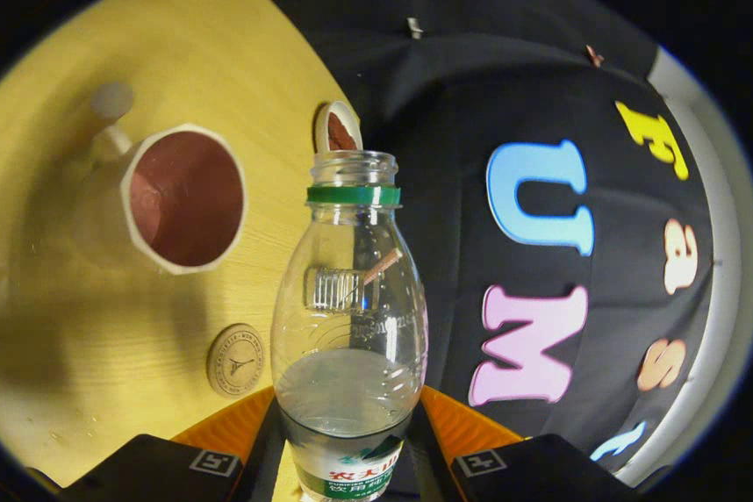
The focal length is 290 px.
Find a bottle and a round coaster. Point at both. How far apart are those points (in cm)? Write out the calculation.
Bottle: at (348, 350), depth ≈ 9.0 cm
Round coaster: at (235, 357), depth ≈ 26.5 cm
Difference in the image plane ≈ 13.8 cm
Depth difference = 26.5 - 9.0 = 17.5 cm
Distance = √(difference in the image plane² + depth difference²) = √(13.8² + 17.5²) = 22.3 cm
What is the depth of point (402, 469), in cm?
66.3
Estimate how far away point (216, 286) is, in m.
0.26
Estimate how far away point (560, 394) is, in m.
0.55
